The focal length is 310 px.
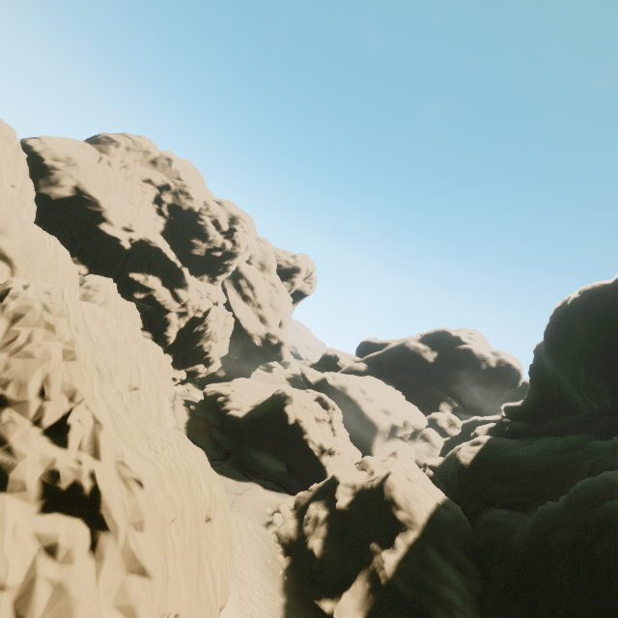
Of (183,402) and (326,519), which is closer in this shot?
(326,519)

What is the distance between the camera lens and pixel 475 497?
35.3m

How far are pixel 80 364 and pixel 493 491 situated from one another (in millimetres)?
39990

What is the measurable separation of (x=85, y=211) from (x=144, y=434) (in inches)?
1773

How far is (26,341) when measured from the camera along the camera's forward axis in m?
14.3

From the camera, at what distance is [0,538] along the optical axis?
391 inches

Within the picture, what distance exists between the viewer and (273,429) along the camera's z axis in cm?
4566

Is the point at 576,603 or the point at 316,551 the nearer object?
the point at 576,603

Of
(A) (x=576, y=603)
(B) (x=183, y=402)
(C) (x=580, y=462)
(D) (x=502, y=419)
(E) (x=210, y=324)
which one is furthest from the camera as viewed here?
(E) (x=210, y=324)

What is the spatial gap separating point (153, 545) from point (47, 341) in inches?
406

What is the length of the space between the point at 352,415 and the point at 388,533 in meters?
52.3

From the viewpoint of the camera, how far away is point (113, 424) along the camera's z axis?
1425cm

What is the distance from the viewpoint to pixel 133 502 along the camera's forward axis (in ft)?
40.0

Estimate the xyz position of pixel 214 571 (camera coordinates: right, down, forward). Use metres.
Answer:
(-4.35, 12.12, 14.28)

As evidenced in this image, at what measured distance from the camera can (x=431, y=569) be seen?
24.1 m

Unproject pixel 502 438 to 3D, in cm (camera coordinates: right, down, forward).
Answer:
(2604, 1747, 4156)

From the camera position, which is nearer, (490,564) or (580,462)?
(490,564)

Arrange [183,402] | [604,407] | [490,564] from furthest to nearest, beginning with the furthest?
[183,402]
[604,407]
[490,564]

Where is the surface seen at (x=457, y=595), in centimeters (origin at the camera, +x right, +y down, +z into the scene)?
(1082, 2089, 2255)

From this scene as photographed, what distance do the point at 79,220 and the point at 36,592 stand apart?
50.5m

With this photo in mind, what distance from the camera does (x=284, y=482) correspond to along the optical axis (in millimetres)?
42188

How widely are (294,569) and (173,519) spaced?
67.6 ft

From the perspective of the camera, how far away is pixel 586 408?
41.0 meters
